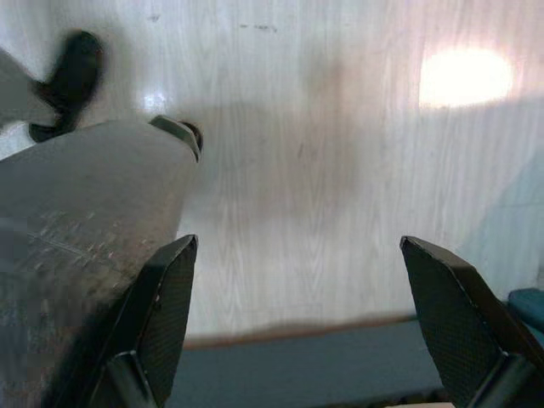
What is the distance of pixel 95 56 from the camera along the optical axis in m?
0.525

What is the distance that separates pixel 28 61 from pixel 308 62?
444 mm

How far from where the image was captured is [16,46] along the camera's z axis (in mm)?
528

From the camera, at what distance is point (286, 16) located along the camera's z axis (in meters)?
0.552

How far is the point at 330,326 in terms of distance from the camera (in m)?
0.757

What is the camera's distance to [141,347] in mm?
67

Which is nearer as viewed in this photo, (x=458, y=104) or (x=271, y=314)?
(x=458, y=104)

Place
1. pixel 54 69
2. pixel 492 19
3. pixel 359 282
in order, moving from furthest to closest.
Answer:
pixel 359 282
pixel 492 19
pixel 54 69

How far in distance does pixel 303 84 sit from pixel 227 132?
0.155 metres

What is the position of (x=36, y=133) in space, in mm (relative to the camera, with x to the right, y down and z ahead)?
(-348, -99, 505)

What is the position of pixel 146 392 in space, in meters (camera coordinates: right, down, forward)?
(-0.026, 0.040, 0.071)

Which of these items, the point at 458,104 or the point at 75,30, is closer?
the point at 75,30

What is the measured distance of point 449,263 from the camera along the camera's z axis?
0.084 m

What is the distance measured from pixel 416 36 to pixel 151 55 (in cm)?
44.4

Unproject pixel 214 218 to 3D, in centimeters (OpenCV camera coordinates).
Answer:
(-10.9, 3.6, 65.2)

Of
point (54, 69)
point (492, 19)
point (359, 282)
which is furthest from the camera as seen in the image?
point (359, 282)

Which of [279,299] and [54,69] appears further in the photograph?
[279,299]

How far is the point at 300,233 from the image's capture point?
68.2cm

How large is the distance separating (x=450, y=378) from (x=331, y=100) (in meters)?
0.568

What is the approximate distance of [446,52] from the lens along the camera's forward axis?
60.0 centimetres

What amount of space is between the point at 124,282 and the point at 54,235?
24 mm

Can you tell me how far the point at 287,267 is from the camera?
702 millimetres

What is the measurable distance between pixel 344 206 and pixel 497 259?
382mm
